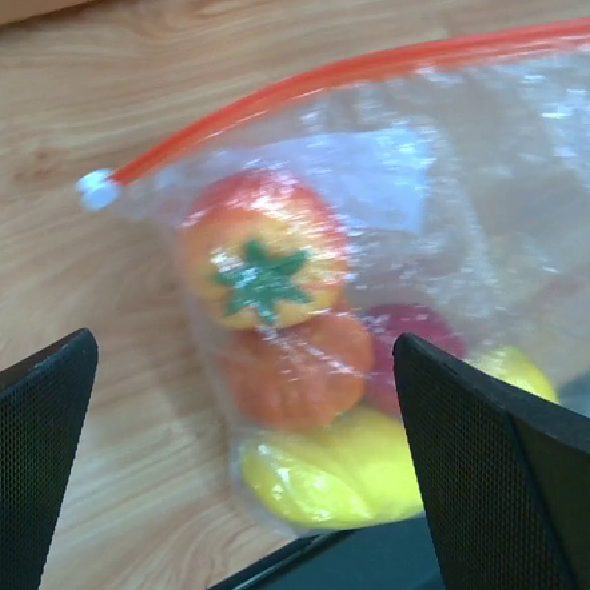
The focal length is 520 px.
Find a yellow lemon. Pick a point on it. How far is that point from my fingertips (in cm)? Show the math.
Where the fingertips would meet: pixel (244, 349), depth ≈ 14.9 cm
Yellow lemon: pixel (343, 474), depth ≈ 27.3 cm
Ahead = object depth - fingertip depth = 27.3 - 14.9 = 12.4 cm
Right of the fingertips ≈ 5.1 cm
Down from the fingertips ≈ 8.3 cm
Distance = sqrt(ahead^2 + right^2 + down^2) = sqrt(12.4^2 + 5.1^2 + 8.3^2) = 15.8 cm
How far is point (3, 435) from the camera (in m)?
0.094
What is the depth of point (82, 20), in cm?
35.5
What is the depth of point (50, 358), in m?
0.121
